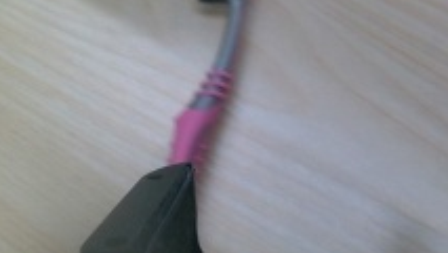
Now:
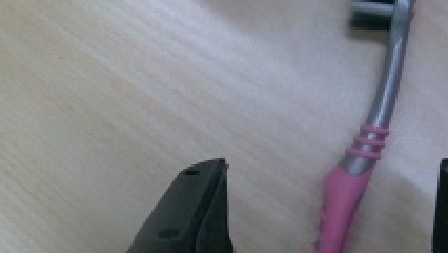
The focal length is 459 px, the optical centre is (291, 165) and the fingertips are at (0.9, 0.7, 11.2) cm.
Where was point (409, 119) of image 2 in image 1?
[255, 72]
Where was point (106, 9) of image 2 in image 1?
out of view
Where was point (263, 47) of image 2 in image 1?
[129, 26]
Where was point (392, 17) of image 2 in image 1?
out of view
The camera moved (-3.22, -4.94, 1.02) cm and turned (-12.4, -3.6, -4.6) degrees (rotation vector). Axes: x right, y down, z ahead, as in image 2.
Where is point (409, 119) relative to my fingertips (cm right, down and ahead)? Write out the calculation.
Same point in image 1: (255, 72)
Lens distortion: small
Without the rotation = (255, 72) rotated by (12.4, 3.6, 4.6) degrees = (295, -39)
Shift in y = -39 − 119 = -158 px
Pixels from centre = -39 − 165 = -204 px
Depth = (focal length × move down − pixels from centre × move ahead) / shift = (459 × (-4.94) − (-204) × 1.02) / (-158) = (-2267.46 − (-208.08)) / (-158) = -2059.38 / (-158) = 13.0 cm
Right of the camera = (x − centre x) × depth / focal length = (409 − 291) × 13.0 / 459 = 3.3 cm
Down from the camera = (y − centre y) × depth / focal length = (119 − 165) × 13.0 / 459 = -1.3 cm
From the fingertips = (right, down, depth) − fingertips = (3.3, -1.3, 13.0) − (0.9, 0.7, 11.2) = (2.4, -2.0, 1.8) cm
Is that point where the fingertips would close? no
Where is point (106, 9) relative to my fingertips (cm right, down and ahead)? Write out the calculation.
Same point in image 1: out of view, so can't triangulate
Estimated depth ≈ 13.8 cm
Right of the camera = (x − centre x) × depth / focal length = (106 − 291) × 13.8 / 459 = -5.6 cm
Down from the camera = (y − centre y) × depth / focal length = (9 − 165) × 13.8 / 459 = -4.7 cm
From the fingertips = (right, down, depth) − fingertips = (-5.6, -4.7, 13.8) − (0.9, 0.7, 11.2) = (-6.5, -5.4, 2.6) cm
Is that point where the fingertips would close? no
